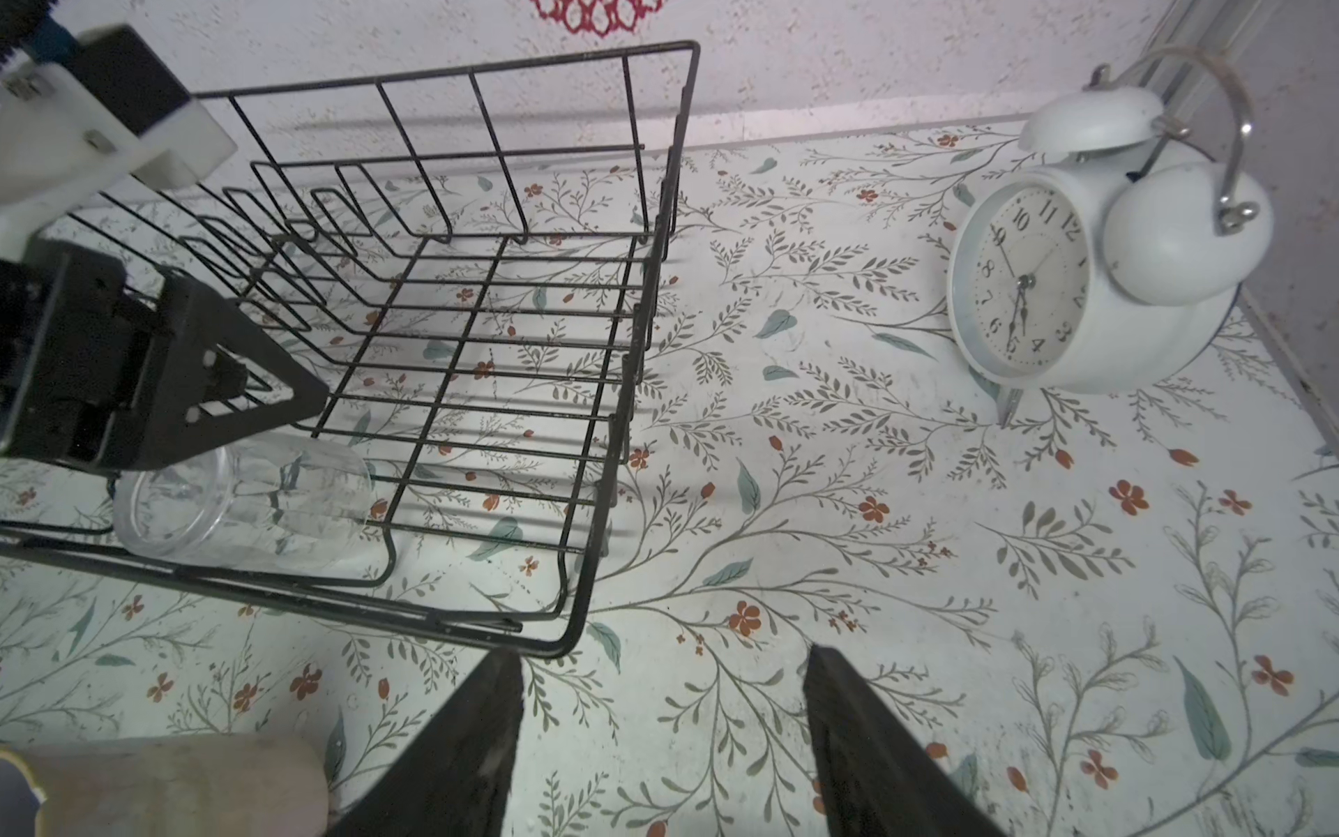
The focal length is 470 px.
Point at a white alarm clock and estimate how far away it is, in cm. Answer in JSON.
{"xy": [1109, 251], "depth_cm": 18.6}
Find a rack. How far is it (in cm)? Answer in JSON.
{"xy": [397, 257], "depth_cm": 42.5}
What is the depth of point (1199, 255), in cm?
16.8
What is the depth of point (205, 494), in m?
0.207
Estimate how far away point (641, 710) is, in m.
0.230
